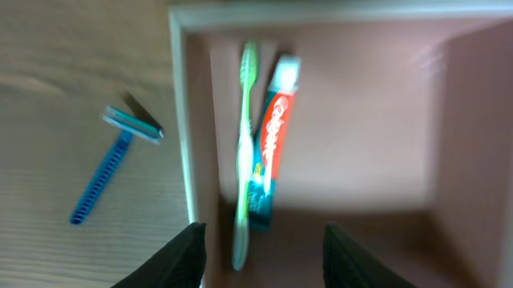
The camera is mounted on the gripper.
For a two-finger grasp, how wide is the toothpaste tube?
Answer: 2.2 centimetres
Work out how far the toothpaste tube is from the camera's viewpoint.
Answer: 19.5 centimetres
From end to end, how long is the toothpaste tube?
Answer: 14.5 centimetres
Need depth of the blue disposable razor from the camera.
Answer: 20.9 centimetres
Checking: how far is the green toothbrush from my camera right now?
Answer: 20.2 centimetres
